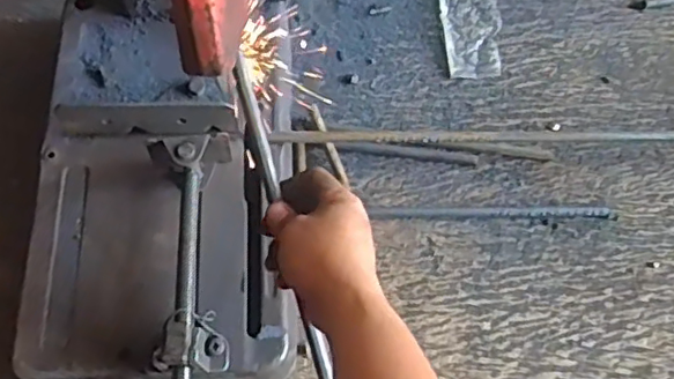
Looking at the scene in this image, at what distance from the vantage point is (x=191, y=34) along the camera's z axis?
35.7 centimetres

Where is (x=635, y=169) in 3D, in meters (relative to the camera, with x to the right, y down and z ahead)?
(0.345, -0.024, 0.797)

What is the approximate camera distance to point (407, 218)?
768 mm

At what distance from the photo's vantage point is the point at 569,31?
86.3 cm

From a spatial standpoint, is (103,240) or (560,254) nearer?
(103,240)

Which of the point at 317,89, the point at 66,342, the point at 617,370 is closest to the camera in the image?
the point at 66,342

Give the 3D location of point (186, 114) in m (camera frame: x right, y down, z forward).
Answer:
(-0.152, -0.076, 0.688)

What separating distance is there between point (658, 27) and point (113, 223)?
70.1 centimetres

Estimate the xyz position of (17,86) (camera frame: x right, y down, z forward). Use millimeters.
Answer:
(-381, -124, 807)

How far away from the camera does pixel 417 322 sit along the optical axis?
2.369 feet

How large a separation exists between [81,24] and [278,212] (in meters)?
0.410

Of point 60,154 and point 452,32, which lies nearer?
point 60,154

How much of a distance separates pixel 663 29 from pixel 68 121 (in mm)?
722

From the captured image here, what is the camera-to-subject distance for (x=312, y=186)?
0.511 metres

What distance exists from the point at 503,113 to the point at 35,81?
562 millimetres

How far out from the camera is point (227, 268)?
667mm

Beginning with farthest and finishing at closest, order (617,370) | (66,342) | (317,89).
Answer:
(317,89), (617,370), (66,342)

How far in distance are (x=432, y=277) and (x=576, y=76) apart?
31.6 centimetres

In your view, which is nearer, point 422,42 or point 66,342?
point 66,342

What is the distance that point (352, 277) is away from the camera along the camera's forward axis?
0.430 m

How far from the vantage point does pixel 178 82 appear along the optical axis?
2.399 feet

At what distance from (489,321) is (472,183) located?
0.156 m

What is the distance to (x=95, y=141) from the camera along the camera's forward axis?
703 millimetres
